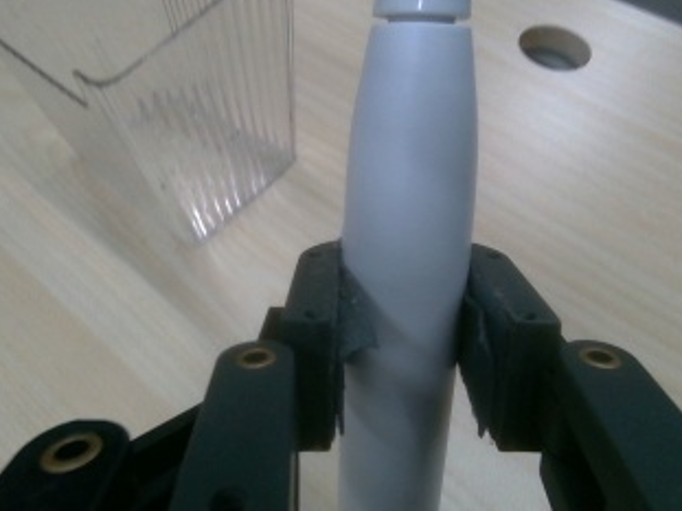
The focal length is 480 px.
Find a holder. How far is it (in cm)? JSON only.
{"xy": [187, 106], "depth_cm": 17.7}
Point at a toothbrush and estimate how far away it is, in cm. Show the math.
Position in the image: (406, 224)
Edge pixels: (340, 243), (469, 252)
Apparent size = sqrt((469 - 340)^2 + (252 - 243)^2) = 129 px
True size: about 2.4 cm
Depth = focal length * true size / apparent size = 480 * 2.4 / 129 = 8.9 cm
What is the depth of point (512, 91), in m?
0.299
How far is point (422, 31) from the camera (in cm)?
7.8
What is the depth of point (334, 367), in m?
0.074
